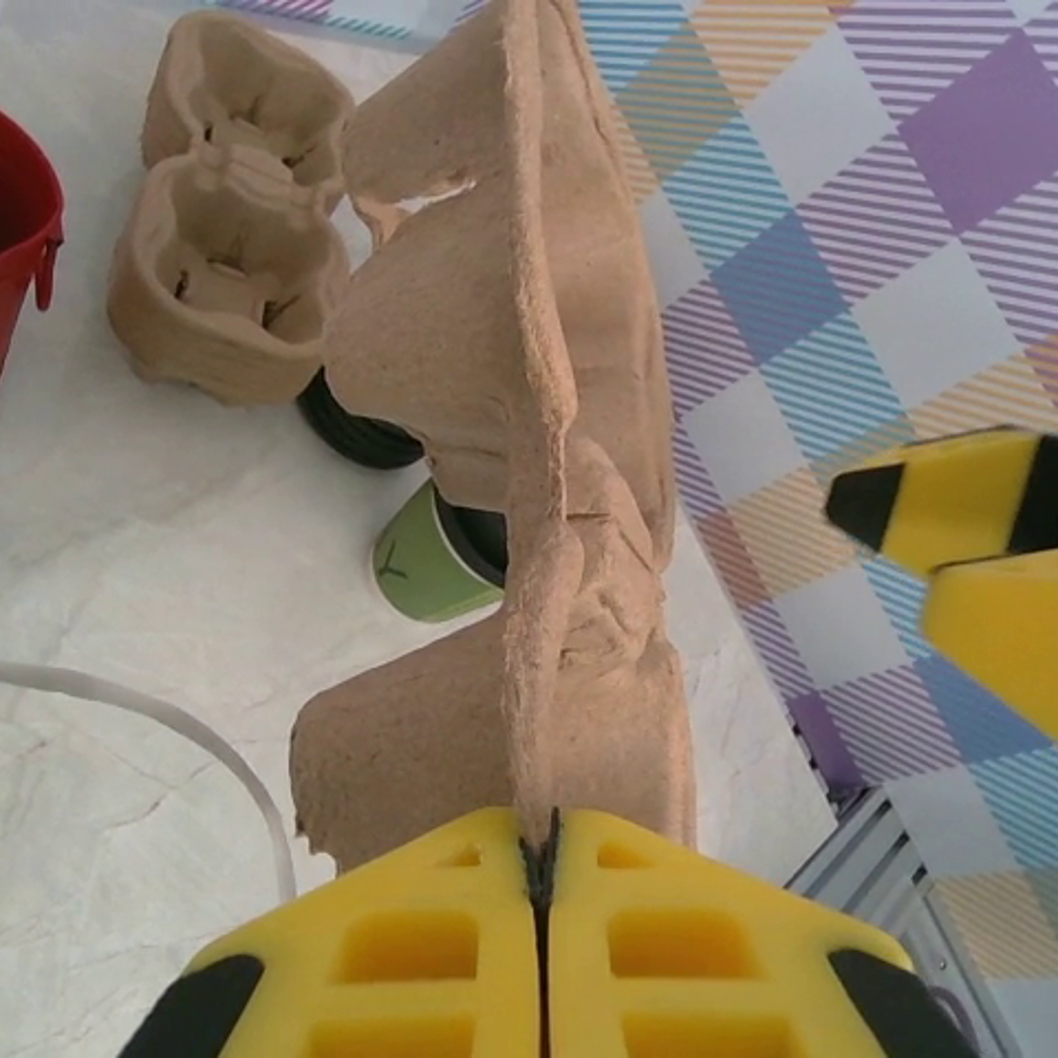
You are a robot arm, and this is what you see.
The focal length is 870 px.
Would the gripper, opening to 6.5 centimetres, be too small for the brown pulp cup carrier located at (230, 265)?
(A) No (B) Yes

B

Does the brown pulp cup carrier have to move left or right to be centred horizontally in the picture?
(A) left (B) right

B

